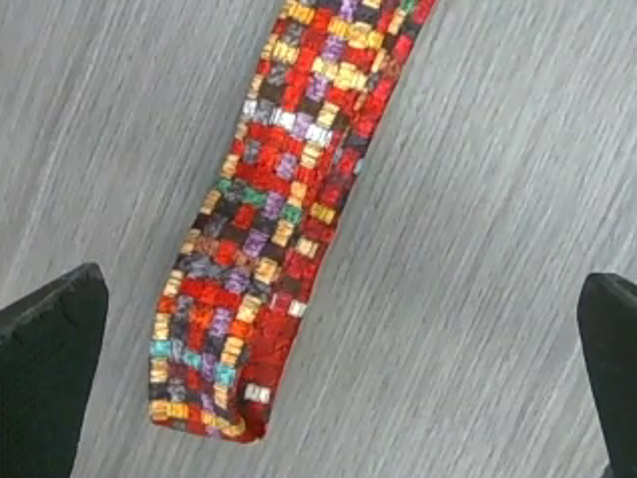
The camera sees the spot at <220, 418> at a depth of 0.257 metres.
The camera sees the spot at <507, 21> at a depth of 0.261 metres.
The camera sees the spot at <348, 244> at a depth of 0.276 metres.
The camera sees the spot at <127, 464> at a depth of 0.293 metres.
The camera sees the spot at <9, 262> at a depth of 0.285 metres.
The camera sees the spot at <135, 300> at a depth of 0.284 metres.
